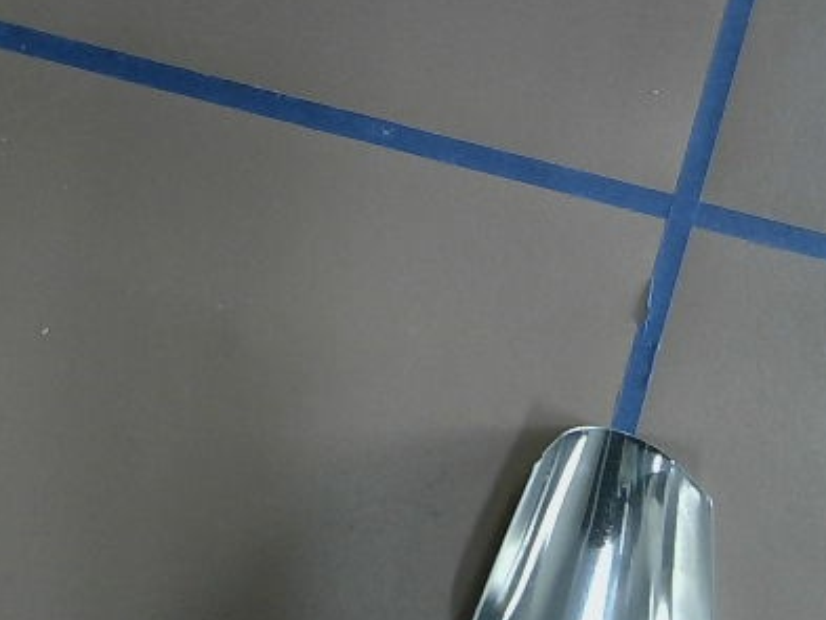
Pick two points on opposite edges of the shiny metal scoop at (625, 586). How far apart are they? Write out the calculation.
Actual size ≈ 8.7 cm
Edges: (486, 586), (711, 586)
Apparent size = 711 − 486 = 225 px
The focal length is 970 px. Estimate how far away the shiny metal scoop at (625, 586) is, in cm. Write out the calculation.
Distance = focal length × actual size / apparent size = 970 × 8.7 / 225 = 37.5 cm
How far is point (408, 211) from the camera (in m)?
0.370
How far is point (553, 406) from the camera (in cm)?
37.5
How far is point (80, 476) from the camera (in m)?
0.371
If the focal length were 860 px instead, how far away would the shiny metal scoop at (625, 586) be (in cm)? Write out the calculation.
Distance = focal length × actual size / apparent size = 860 × 8.7 / 225 = 33.3 cm
